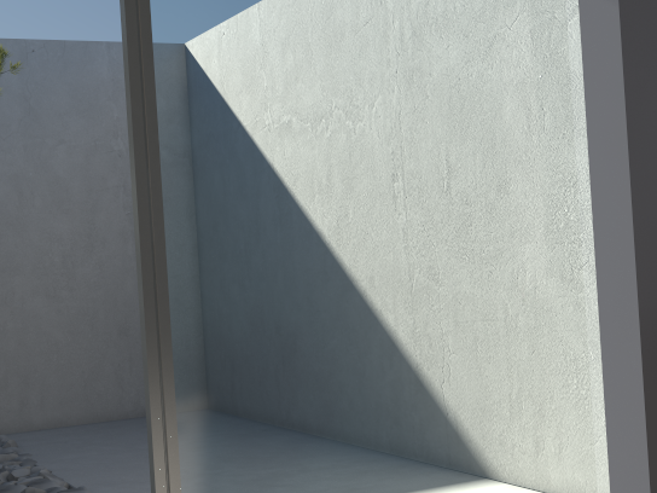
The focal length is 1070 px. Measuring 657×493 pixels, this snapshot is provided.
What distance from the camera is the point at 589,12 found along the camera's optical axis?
2.04 m

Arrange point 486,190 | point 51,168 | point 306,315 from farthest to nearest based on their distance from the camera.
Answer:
point 51,168 > point 486,190 > point 306,315

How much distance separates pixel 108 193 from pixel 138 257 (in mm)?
6188

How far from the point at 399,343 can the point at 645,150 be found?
1.91 feet

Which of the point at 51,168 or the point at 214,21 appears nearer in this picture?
the point at 214,21

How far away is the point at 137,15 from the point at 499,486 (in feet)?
3.41

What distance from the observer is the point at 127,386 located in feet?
25.2

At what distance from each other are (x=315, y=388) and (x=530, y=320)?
463 millimetres

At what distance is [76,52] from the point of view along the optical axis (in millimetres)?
7581

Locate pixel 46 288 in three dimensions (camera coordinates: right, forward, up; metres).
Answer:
(-1.99, 7.40, -0.29)

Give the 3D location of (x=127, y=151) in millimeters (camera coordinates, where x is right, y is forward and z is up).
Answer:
(-1473, 7741, 695)

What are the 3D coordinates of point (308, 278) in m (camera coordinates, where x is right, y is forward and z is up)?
(-0.03, 1.77, -0.05)

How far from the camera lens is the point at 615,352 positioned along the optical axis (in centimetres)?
203

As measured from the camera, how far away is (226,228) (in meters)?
1.70

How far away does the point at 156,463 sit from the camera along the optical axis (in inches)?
63.5

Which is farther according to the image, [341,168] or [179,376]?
[341,168]

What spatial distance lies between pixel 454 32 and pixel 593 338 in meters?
0.64

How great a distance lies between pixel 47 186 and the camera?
24.4ft

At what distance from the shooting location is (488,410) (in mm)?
1942

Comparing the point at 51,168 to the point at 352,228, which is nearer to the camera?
the point at 352,228

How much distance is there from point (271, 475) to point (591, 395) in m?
0.68

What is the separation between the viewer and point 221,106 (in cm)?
170

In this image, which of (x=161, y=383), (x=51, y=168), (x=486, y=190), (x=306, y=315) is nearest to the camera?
(x=161, y=383)
